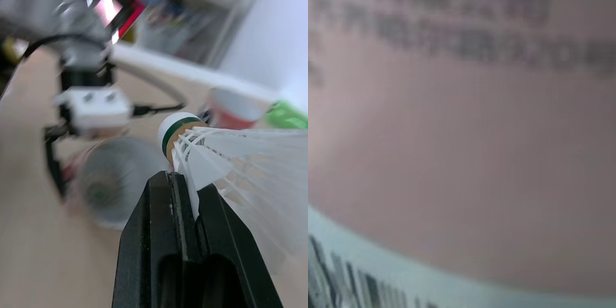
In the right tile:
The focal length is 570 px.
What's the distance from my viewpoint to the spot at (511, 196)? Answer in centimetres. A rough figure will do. 5cm, roughly.
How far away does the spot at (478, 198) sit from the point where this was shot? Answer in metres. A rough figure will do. Estimated at 0.05m.
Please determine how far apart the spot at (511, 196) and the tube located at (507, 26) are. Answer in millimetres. Around 16mm.
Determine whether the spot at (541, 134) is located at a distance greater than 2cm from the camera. yes
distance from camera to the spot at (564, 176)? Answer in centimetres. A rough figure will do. I'd estimate 5cm.
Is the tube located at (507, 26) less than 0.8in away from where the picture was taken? no
